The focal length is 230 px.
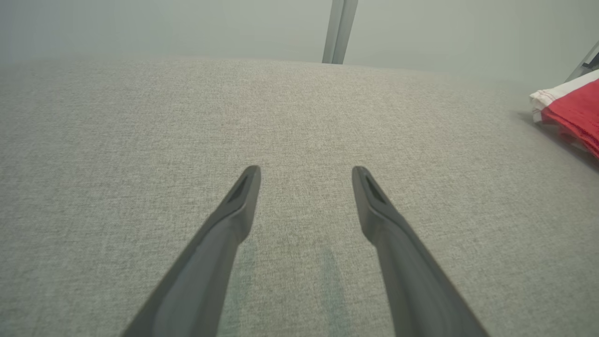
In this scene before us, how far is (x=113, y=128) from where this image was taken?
0.607 feet

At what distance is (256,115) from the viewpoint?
0.223m

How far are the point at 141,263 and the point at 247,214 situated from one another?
0.260 feet

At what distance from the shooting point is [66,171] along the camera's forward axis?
5.92 inches

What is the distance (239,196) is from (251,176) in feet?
0.042

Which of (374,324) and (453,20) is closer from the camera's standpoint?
(374,324)

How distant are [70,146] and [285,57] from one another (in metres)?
0.589

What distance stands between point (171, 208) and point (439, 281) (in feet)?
0.474

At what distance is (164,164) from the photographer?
0.166 meters

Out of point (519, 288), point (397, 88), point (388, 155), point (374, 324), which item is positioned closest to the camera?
point (374, 324)

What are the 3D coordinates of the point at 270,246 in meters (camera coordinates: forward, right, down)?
(0.136, -0.018, 0.050)

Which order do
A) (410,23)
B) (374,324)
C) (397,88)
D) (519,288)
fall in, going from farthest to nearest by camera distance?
(410,23) → (397,88) → (519,288) → (374,324)

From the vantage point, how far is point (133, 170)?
0.519 ft

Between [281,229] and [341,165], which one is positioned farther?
[341,165]

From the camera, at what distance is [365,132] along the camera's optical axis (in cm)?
22.7

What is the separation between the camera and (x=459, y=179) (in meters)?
0.197

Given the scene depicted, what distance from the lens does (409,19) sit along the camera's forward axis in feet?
2.094

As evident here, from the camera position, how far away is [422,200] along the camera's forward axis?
17.5 cm

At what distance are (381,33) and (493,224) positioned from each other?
0.651m

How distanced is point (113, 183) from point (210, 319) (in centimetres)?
13.6

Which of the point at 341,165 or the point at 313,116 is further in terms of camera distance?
the point at 313,116

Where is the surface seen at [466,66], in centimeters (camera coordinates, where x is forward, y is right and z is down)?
(76.5, 56.5, -32.9)

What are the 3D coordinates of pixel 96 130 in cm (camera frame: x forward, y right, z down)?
(18.2, -16.8, -2.7)
